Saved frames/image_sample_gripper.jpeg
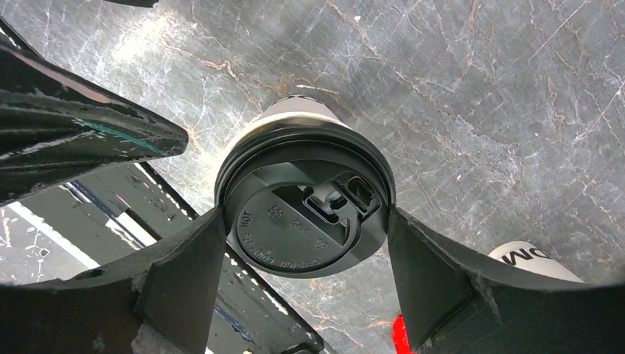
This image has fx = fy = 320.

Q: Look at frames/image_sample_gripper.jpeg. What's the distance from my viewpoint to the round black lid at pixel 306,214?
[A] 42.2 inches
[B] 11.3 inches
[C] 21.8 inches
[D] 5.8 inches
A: D
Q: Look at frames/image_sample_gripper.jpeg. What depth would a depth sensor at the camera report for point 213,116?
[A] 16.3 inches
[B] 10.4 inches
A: B
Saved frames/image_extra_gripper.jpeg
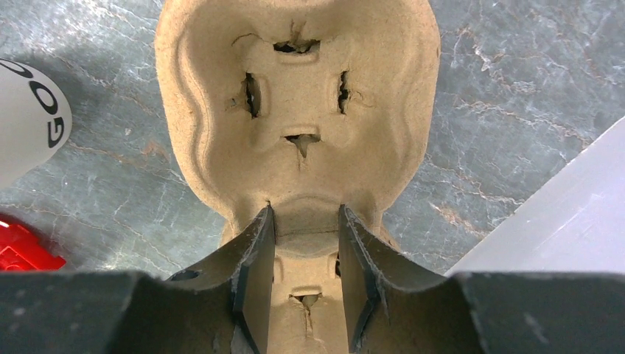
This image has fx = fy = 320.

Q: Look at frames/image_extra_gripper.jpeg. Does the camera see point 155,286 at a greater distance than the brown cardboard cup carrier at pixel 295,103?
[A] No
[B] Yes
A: A
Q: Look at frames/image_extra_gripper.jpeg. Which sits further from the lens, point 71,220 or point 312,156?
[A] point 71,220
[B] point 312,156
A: A
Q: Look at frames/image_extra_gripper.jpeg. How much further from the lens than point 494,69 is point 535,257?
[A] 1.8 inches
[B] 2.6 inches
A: B
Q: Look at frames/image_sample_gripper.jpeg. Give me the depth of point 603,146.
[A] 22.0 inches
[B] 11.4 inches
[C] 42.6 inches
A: B
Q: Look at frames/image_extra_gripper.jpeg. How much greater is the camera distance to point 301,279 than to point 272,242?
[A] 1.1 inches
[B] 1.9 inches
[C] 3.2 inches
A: B
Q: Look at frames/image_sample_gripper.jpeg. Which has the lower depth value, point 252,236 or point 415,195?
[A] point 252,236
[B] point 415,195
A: A
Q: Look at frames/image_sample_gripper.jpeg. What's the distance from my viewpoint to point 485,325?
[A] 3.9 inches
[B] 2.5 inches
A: B
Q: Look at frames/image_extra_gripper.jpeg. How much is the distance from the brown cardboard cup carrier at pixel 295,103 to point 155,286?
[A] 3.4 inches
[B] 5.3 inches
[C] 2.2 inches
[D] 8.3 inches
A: B
